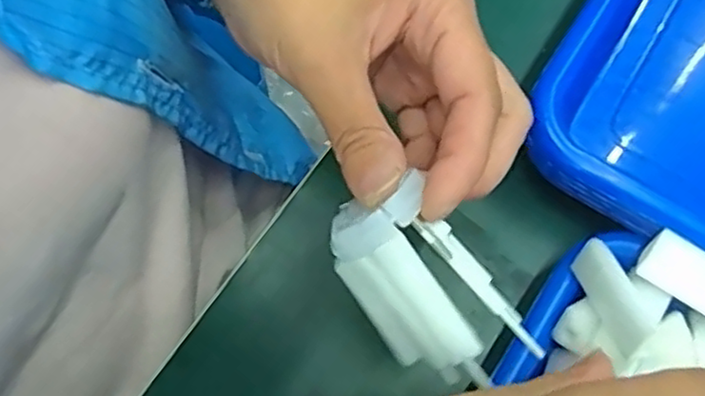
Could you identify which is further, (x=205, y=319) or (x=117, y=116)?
(x=205, y=319)

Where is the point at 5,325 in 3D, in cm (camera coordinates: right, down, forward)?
(-12.2, 4.5, 24.3)

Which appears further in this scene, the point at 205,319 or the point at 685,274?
the point at 205,319

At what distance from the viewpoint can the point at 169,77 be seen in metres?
0.27

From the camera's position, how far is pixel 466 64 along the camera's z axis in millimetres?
215

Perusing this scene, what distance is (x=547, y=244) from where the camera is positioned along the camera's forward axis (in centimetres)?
31.8

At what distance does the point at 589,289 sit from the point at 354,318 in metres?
0.11

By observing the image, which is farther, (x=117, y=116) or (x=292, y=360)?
(x=292, y=360)

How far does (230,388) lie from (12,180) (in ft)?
0.47

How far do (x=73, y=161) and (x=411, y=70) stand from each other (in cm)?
12.3

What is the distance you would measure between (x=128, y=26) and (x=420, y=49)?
0.326 ft

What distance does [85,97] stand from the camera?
0.23 m

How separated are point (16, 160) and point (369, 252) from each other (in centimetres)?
11.4

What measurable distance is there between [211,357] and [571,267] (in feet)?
0.54

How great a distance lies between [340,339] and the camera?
0.32m

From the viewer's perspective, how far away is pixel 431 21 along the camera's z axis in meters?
0.22

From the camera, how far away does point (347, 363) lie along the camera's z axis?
31.8 cm

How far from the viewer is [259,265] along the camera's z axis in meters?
0.33

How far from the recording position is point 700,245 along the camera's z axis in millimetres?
266

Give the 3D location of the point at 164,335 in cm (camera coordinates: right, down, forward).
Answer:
(-9.4, 6.9, 34.4)

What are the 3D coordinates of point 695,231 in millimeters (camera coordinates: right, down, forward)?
(133, 13, 265)
